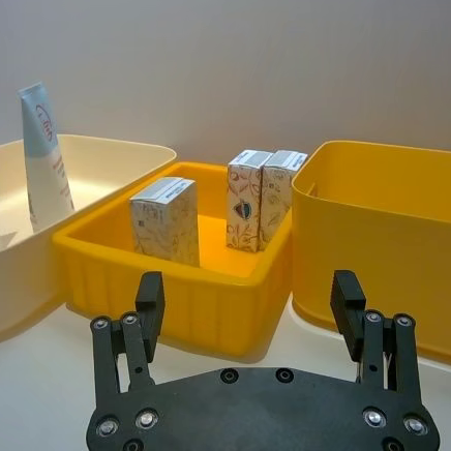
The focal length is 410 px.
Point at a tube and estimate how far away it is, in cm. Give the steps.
Position in the image: (49, 191)
Edge pixels: (24, 160), (60, 152)
Apparent size = sqrt((60 - 24)**2 + (160 - 152)**2) = 37 px
True size ~ 3.7 cm
Depth = focal length * true size / apparent size = 410 * 3.7 / 37 = 41.0 cm
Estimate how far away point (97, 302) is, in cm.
34.0
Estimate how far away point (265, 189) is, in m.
0.424
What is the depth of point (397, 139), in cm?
45.4
